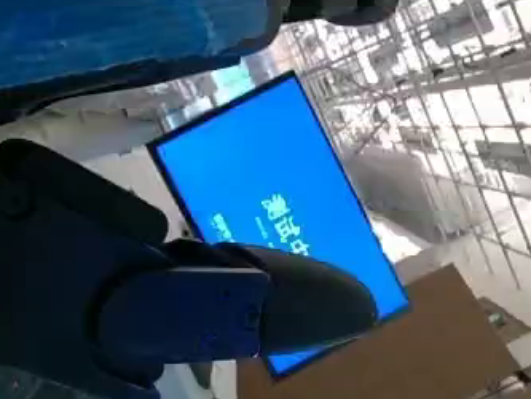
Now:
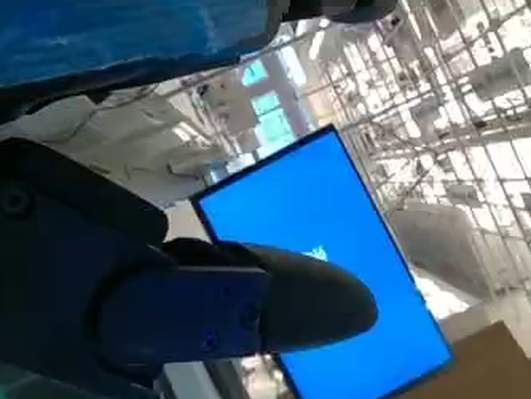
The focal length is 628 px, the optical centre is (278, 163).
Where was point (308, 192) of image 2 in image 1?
[268, 140]
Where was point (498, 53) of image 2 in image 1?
[457, 0]
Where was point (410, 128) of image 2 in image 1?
[368, 74]
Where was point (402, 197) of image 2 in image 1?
[359, 143]
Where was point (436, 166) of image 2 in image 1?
[393, 113]
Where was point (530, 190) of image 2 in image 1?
[483, 137]
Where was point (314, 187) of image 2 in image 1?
[275, 135]
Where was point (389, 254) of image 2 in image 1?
[349, 203]
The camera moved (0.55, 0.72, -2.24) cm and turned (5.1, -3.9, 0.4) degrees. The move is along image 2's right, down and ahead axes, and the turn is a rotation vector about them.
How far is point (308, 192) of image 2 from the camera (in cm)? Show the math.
Match in image 1: (268, 140)
Lens distortion: small
With the camera's turn undone = (268, 140) rotated by (-5.1, 3.9, -0.4) degrees = (311, 196)
Disparity in y = 196 - 192 = 4 px, too small to triangulate
Depth ≈ 134.0 cm
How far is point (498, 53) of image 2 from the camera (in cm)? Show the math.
Match in image 1: (457, 0)
Lens distortion: small
With the camera's turn undone = (457, 0) rotated by (-5.1, 3.9, -0.4) degrees = (499, 54)
Disparity in x = 499 - 498 = 1 px, too small to triangulate
Depth ≈ 466.4 cm
